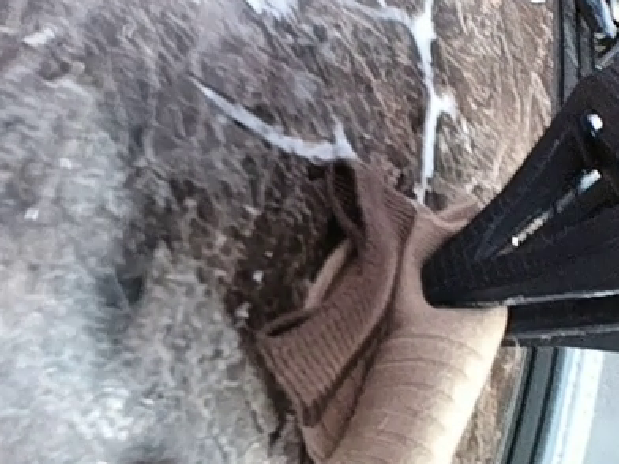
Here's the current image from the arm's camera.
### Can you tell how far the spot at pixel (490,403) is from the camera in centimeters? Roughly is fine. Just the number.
20

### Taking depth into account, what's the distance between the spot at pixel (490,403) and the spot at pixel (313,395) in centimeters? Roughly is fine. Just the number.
11

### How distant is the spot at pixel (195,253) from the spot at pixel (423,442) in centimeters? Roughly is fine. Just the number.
7

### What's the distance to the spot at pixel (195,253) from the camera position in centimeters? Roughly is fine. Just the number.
11

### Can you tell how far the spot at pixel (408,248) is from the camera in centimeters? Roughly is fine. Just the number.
14

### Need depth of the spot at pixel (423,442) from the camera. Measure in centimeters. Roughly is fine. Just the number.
11

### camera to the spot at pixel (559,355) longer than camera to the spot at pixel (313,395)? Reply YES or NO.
YES

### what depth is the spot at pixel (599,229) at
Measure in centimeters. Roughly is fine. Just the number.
11

